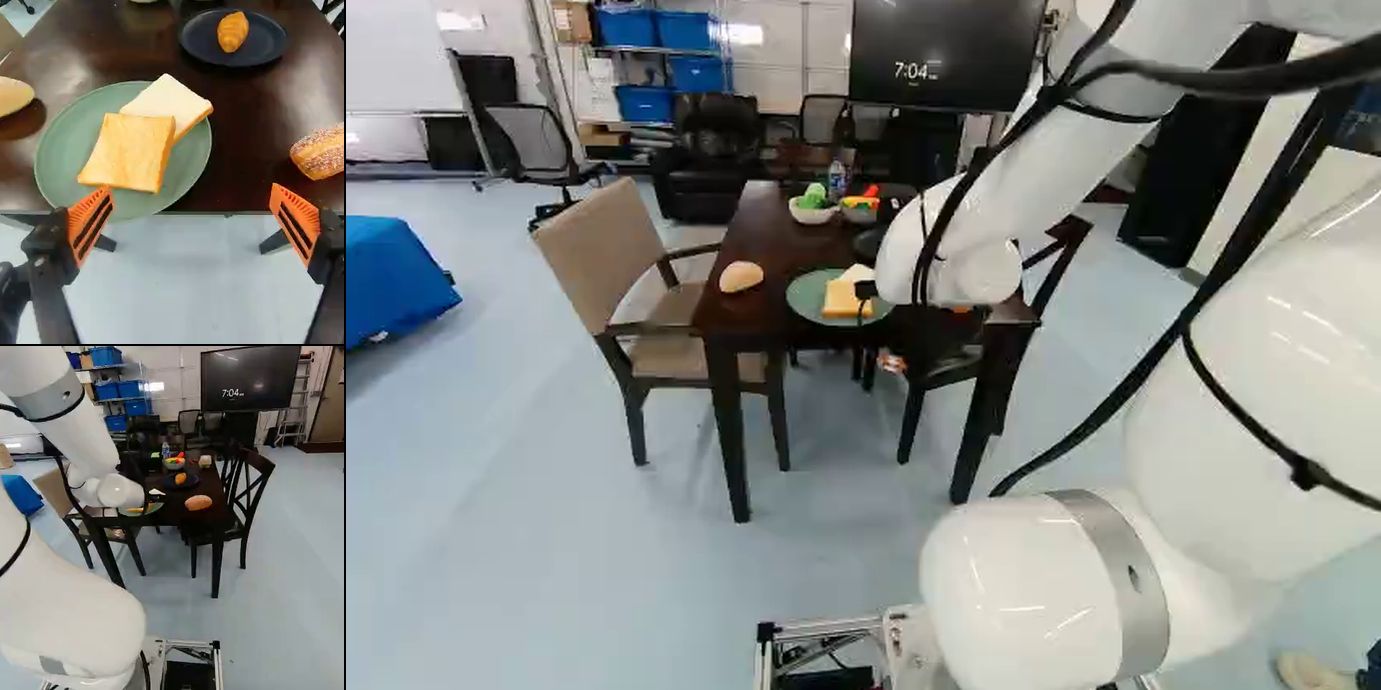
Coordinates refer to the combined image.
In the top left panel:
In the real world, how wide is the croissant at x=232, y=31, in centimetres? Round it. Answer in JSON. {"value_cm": 7}
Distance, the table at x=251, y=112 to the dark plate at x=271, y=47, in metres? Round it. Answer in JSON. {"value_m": 0.21}
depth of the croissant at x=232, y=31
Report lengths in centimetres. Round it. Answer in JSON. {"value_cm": 42}
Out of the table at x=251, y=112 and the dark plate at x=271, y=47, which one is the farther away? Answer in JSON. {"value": "dark plate"}
